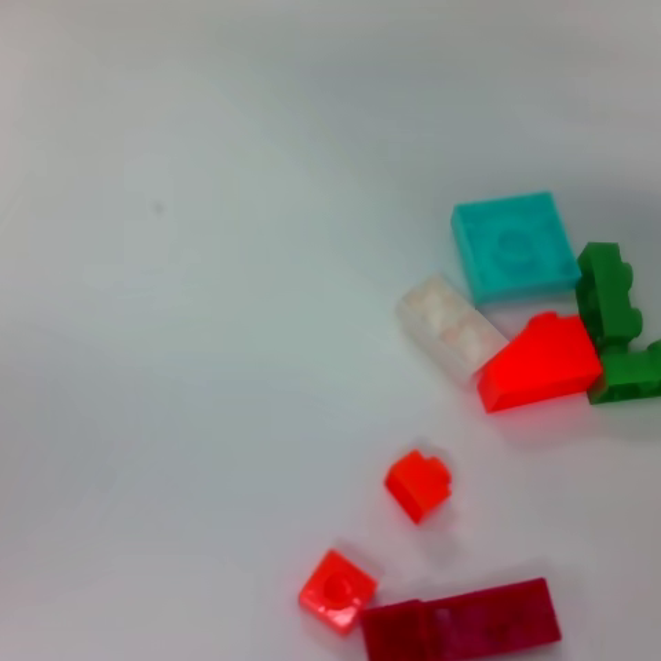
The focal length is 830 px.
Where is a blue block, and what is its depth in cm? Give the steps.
Pixel: (512, 241)
Edge pixels: (462, 256), (566, 239)
Size in pixels = sqrt((566 - 462)^2 + (256 - 239)^2) = 105 px
Real size: about 3.3 cm
Depth = focal length * real size / size in pixels = 830 * 3.3 / 105 = 26.1 cm
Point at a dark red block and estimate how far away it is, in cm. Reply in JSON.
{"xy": [510, 618], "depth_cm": 21.2}
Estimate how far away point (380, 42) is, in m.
0.305
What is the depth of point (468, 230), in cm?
25.8
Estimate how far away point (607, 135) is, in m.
0.291
